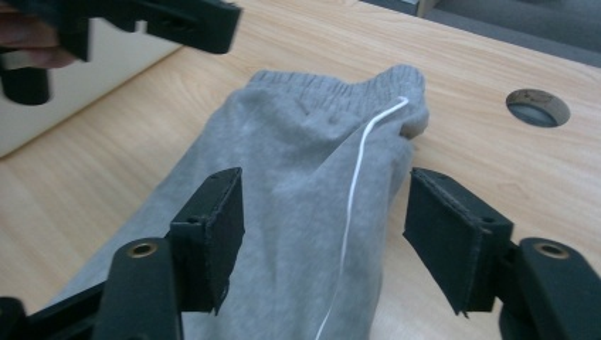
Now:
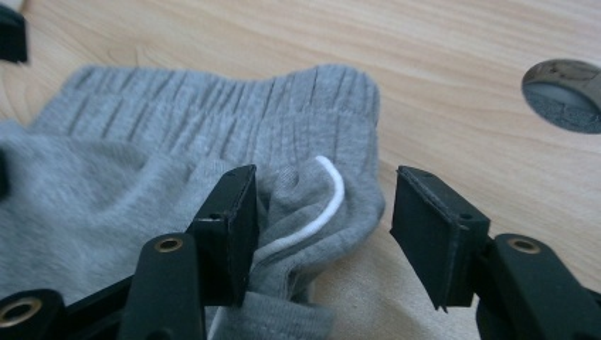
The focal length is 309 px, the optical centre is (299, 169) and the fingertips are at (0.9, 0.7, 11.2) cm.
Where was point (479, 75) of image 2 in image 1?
[480, 94]
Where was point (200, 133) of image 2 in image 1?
[333, 104]
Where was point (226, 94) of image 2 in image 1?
[346, 87]
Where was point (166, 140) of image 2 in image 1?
[318, 105]
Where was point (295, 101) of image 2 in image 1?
[381, 84]
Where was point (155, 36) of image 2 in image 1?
[275, 60]
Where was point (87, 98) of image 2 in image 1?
[268, 84]
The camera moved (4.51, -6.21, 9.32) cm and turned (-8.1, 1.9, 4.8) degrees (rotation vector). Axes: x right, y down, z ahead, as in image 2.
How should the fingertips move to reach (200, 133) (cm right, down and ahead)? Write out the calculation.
Match in image 1: (333, 104)
Lens distortion: small
With the camera's turn undone = (333, 104) rotated by (8.1, -1.9, -4.8) degrees = (316, 55)
Parallax in x = 316 - 200 = 116 px
Pixels from centre = 316 - 299 = 17 px
Depth = (focal length × move right - pixels from centre × move ahead) / parallax = (309 × 4.51 - 17 × 9.32) / 116 = (1393.59 - 158.44) / 116 = 1235.15 / 116 = 10.6 cm
Right of the camera = (x - centre x) × depth / focal length = (200 - 299) × 10.6 / 309 = -3.4 cm
Down from the camera = (y - centre y) × depth / focal length = (133 - 169) × 10.6 / 309 = -1.2 cm
Offset = (right, down, depth) - fingertips = (-3.4, -1.2, 10.6) - (0.9, 0.7, 11.2) = (-4.3, -1.9, -0.6) cm
Would closing now pinch that exact spot? no
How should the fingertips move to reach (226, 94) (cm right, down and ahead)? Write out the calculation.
Match in image 1: (346, 87)
Lens distortion: small
With the camera's turn undone = (346, 87) rotated by (8.1, -1.9, -4.8) degrees = (328, 35)
Parallax in x = 328 - 226 = 102 px
Pixels from centre = 328 - 299 = 29 px
Depth = (focal length × move right - pixels from centre × move ahead) / parallax = (309 × 4.51 - 29 × 9.32) / 102 = (1393.59 - 270.28) / 102 = 1123.31 / 102 = 11.0 cm
Right of the camera = (x - centre x) × depth / focal length = (226 - 299) × 11.0 / 309 = -2.6 cm
Down from the camera = (y - centre y) × depth / focal length = (94 - 169) × 11.0 / 309 = -2.7 cm
Offset = (right, down, depth) - fingertips = (-2.6, -2.7, 11.0) - (0.9, 0.7, 11.2) = (-3.5, -3.4, -0.2) cm
Would closing now pinch that exact spot? no
